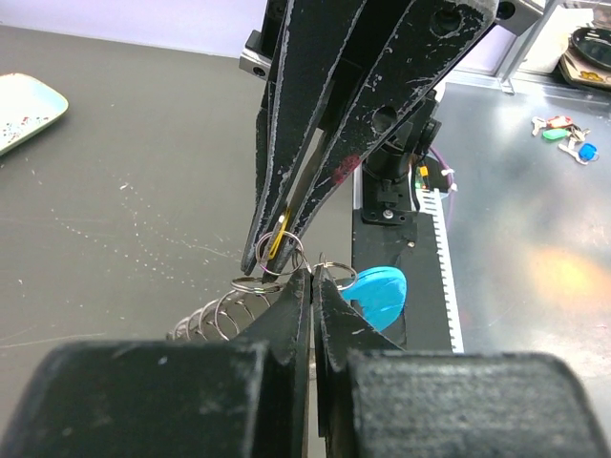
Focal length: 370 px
- Which of these two is further from the camera: point (x=271, y=153), point (x=258, y=101)? Return JSON.
- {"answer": "point (x=258, y=101)"}
- Report the depth value at point (x=25, y=288). Report lengths in millimeters. Return JSON.
- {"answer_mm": 407}
- distance point (x=434, y=48) and point (x=558, y=318)
Report lengths in millimeters. Return JSON.
- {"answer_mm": 474}
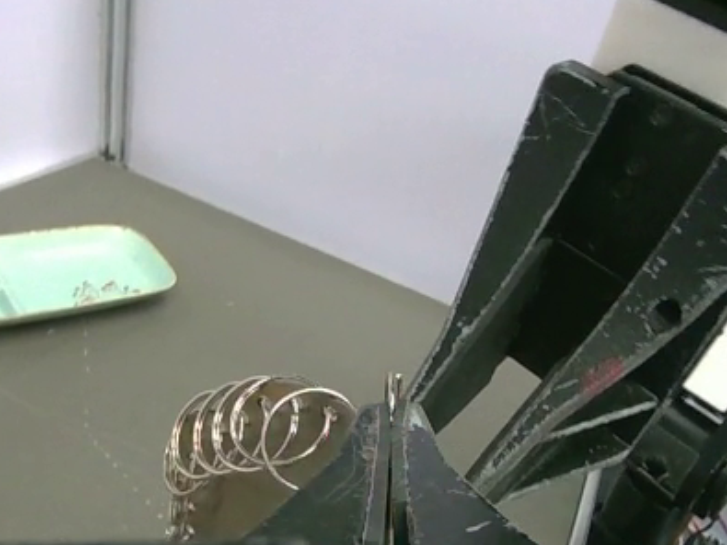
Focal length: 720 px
- Which of these two is further from the camera: point (x=669, y=96), point (x=479, y=382)? Return JSON.
- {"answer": "point (x=479, y=382)"}
- Report the depth value at point (x=676, y=315). Report lengths in millimeters. Return JSON.
- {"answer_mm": 178}
- distance point (x=669, y=96) and point (x=190, y=337)
Report lengths in millimeters. Return JSON.
- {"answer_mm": 556}
